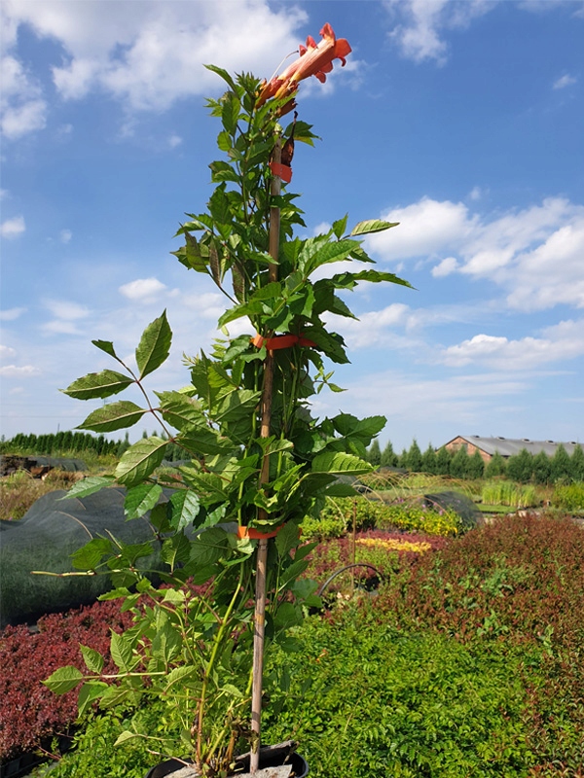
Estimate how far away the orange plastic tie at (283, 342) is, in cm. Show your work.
Endpoints: (252, 343), (313, 342)
Physical size ≈ 15.7 cm
Size in pixels = √((313 - 252)² + (343 - 342)²) = 61 px
Focal length ≈ 560 px
Distance from the camera = focal length · physical size / size in pixels = 560 · 15.7 / 61 = 144.1 cm
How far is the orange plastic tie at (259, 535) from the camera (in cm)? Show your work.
Endpoints: (237, 530), (280, 530)
Physical size ≈ 10.7 cm
Size in pixels = 280 - 237 = 43 px
Distance from the camera = focal length · physical size / size in pixels = 560 · 10.7 / 43 = 139.3 cm
